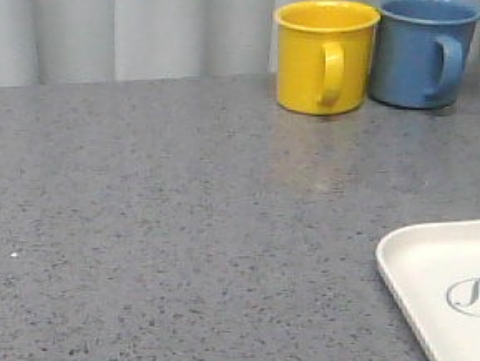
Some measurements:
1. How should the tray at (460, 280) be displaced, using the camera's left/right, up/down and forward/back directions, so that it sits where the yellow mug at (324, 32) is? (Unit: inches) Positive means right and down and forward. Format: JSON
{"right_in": -1.2, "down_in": -6.8, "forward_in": 6.3}
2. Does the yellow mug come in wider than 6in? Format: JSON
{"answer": false}
